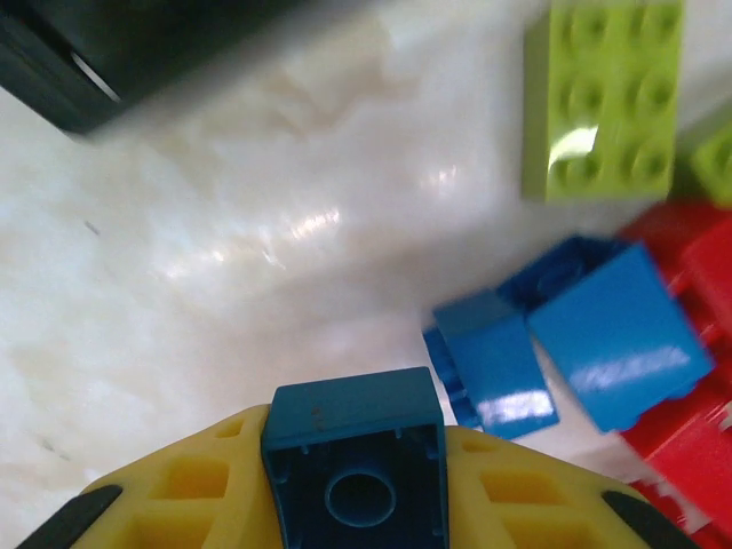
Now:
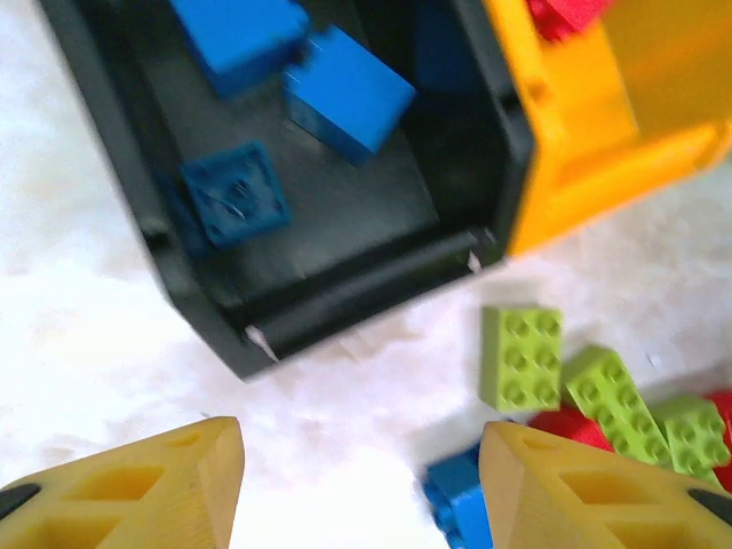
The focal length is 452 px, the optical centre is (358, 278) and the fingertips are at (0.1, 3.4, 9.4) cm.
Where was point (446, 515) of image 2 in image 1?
[448, 375]
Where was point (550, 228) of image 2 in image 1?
out of view
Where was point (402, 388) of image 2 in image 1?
[386, 182]
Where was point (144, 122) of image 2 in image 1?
out of view
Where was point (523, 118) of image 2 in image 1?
out of view
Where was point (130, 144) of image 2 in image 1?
out of view
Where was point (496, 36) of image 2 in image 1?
out of view
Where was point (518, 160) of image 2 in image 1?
out of view
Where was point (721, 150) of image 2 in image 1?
out of view
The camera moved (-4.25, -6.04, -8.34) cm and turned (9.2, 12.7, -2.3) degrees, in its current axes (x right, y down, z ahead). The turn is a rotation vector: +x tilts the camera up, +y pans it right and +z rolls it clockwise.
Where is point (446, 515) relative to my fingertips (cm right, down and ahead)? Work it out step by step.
Same point in image 1: (448, 375)
Lens distortion: small
With the camera's turn undone = (448, 375) rotated by (-9.2, -12.7, 2.3) degrees = (343, 454)
Disparity in x = 343 - 446 = -103 px
Pixels from centre = 343 - 358 = -15 px
Depth = (focal length * move right - pixels from centre * move ahead) / disparity = (452 * (-4.25) - (-15) * (-8.34)) / (-103) = (-1921 - 125.1) / (-103) = -2046.1 / (-103) = 19.9 cm
Right of the camera = (x - centre x) * depth / focal length = (446 - 358) * 19.9 / 452 = 3.9 cm
Down from the camera = (y - centre y) * depth / focal length = (515 - 278) * 19.9 / 452 = 10.4 cm
From the fingertips = (right, down, depth) - fingertips = (3.9, 10.4, 19.9) - (0.1, 3.4, 9.4) = (3.8, 7.0, 10.5) cm
Would closing now pinch that exact spot? no
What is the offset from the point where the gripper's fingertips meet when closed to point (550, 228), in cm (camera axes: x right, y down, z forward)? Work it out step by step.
Same point in image 1: out of view, so can't triangulate
Depth by eye ≈ 18.6 cm
Right of the camera = (x - centre x) * depth / focal length = (550 - 358) * 18.6 / 452 = 7.9 cm
Down from the camera = (y - centre y) * depth / focal length = (228 - 278) * 18.6 / 452 = -2.1 cm
From the fingertips = (right, down, depth) - fingertips = (7.9, -2.1, 18.6) - (0.1, 3.4, 9.4) = (7.8, -5.5, 9.2) cm
Would closing now pinch that exact spot? no
